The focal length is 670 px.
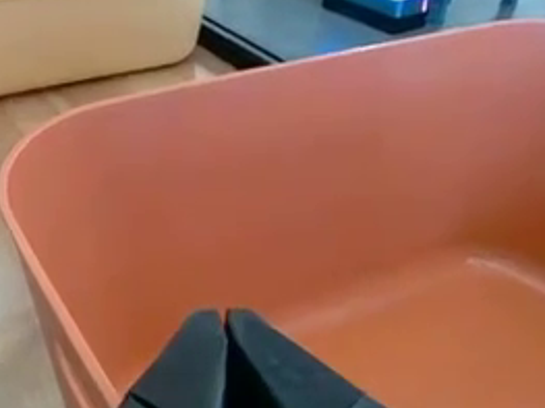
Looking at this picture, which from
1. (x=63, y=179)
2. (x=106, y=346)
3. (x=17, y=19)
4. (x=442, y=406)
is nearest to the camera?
(x=63, y=179)

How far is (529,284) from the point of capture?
1.145 ft

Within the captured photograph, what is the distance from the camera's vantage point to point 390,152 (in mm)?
296

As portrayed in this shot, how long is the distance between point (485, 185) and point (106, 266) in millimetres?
195

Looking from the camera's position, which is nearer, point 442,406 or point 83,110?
point 83,110

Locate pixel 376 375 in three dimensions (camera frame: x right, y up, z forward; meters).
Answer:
(0.041, -0.071, 0.285)

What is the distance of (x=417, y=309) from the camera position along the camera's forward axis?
324mm

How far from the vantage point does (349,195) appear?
0.293 m

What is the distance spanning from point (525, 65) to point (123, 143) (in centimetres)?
19.1

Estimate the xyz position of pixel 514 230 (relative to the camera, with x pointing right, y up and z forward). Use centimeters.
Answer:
(11.6, -1.4, 35.2)

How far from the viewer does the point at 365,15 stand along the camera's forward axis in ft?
11.510

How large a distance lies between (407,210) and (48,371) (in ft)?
0.572

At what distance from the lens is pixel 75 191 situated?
0.674ft

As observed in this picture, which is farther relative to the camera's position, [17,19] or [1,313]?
[17,19]

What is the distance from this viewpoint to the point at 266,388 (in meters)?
0.080

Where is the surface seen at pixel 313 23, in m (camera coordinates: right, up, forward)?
(0.179, 0.854, 3.301)

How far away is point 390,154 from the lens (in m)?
0.297

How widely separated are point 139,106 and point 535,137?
200mm

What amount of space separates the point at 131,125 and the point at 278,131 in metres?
0.062

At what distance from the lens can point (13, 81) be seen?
1.387ft

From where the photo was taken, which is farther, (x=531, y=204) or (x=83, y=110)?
(x=531, y=204)

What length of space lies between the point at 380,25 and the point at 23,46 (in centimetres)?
321.8

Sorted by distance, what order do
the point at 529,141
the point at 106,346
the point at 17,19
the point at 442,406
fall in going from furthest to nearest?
the point at 17,19 > the point at 529,141 > the point at 442,406 > the point at 106,346
